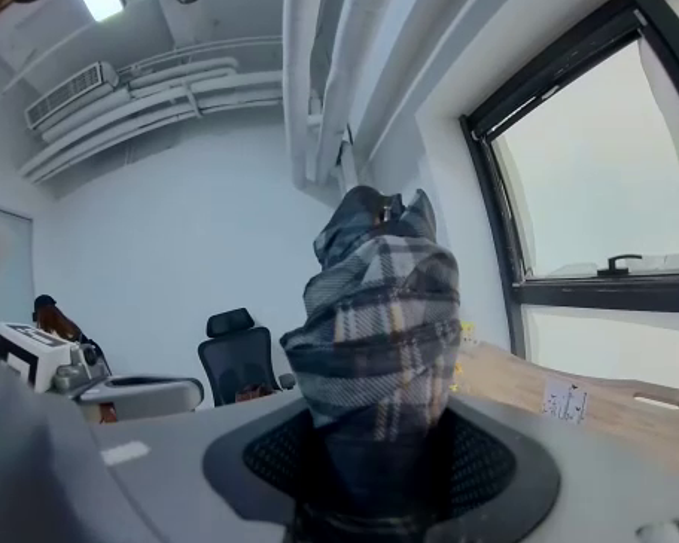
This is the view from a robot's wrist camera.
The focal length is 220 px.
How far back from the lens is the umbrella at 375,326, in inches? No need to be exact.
Around 3 inches.
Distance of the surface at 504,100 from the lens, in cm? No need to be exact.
Around 63 centimetres.
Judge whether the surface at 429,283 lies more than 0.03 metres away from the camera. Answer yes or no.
Yes.
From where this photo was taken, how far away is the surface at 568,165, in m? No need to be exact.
Around 0.50 metres.
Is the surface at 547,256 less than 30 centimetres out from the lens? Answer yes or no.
No.
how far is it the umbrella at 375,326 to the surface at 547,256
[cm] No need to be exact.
Around 105 centimetres.
